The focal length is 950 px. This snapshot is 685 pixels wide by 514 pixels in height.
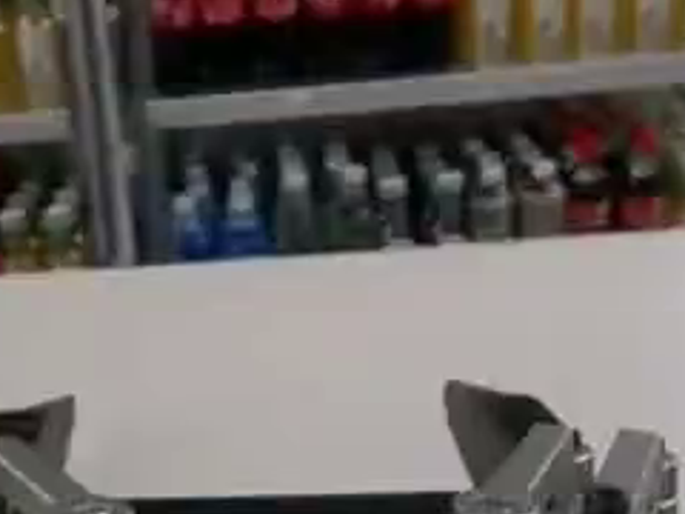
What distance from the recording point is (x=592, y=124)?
147.3cm

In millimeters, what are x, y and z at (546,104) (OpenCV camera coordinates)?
(325, -248, 1564)

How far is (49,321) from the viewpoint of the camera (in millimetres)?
556

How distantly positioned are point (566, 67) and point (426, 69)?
18.9 centimetres

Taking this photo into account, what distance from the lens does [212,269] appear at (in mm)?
615

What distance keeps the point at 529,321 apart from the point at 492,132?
3.426 ft

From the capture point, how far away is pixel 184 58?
130.9 cm

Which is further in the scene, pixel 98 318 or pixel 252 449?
pixel 98 318

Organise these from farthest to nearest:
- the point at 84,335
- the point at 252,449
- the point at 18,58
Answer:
1. the point at 18,58
2. the point at 84,335
3. the point at 252,449

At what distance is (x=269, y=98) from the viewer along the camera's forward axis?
4.219ft

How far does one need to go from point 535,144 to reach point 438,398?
42.27 inches

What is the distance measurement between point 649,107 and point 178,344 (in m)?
1.226

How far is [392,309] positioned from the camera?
0.558 meters

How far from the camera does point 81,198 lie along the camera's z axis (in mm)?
1280

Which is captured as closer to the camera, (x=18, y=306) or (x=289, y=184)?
(x=18, y=306)

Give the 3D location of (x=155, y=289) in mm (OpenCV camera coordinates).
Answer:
(-119, 20, 591)

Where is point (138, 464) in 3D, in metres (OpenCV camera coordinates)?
(-0.093, 0.093, 0.425)

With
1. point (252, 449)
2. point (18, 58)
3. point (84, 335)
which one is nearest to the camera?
point (252, 449)

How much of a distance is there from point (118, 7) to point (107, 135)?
0.170 m

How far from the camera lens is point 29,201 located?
4.581ft

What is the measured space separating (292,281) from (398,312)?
0.080 meters

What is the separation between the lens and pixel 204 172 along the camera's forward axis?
1.444 m
